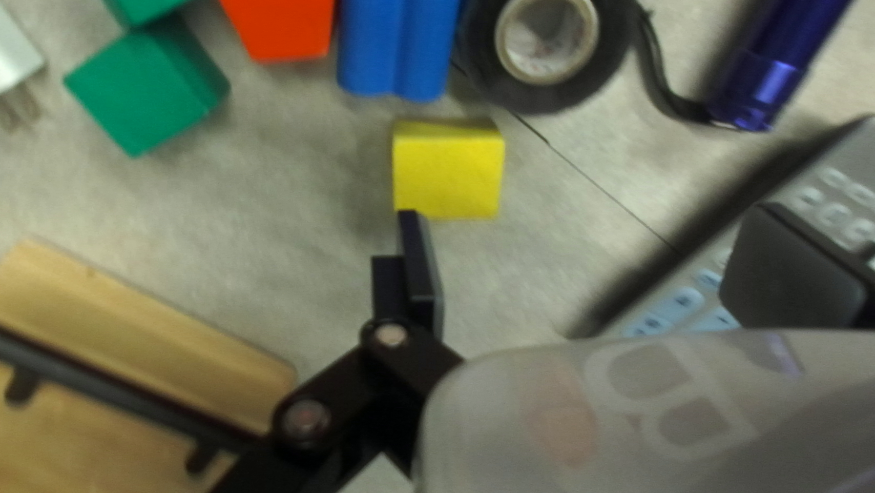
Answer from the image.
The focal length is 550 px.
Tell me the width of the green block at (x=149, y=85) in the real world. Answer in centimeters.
I'd put it at 4.6 cm.
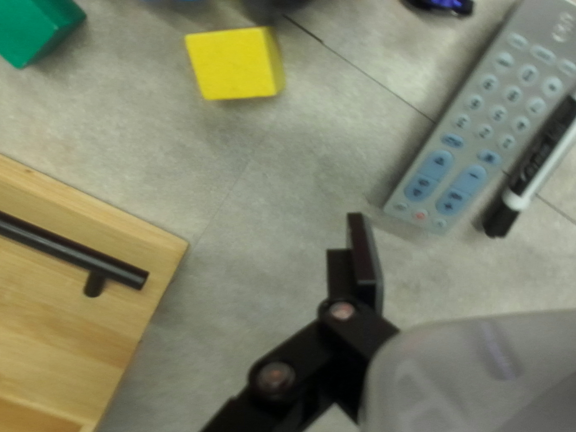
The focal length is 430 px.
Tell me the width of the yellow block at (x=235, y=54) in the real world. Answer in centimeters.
I'd put it at 4.5 cm.
